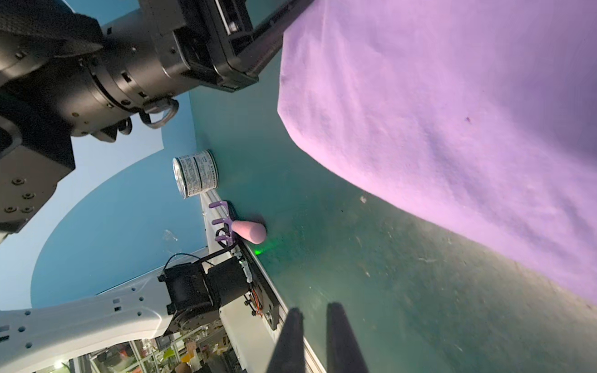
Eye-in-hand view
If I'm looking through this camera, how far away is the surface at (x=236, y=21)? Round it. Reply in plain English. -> From the look of it, the surface at (x=236, y=21) is 0.17 m from the camera.
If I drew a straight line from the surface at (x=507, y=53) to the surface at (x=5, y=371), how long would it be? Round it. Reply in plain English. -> As the crow flies, the surface at (x=507, y=53) to the surface at (x=5, y=371) is 0.47 m.
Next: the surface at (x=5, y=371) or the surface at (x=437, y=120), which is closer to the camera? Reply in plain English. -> Between the surface at (x=5, y=371) and the surface at (x=437, y=120), the lens is nearest to the surface at (x=437, y=120).
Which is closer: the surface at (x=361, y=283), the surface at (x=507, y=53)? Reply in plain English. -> Of the surface at (x=361, y=283) and the surface at (x=507, y=53), the lower depth value goes to the surface at (x=507, y=53).
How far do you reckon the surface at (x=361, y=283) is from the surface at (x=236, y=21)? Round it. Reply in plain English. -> The estimated distance from the surface at (x=236, y=21) to the surface at (x=361, y=283) is 0.21 m.
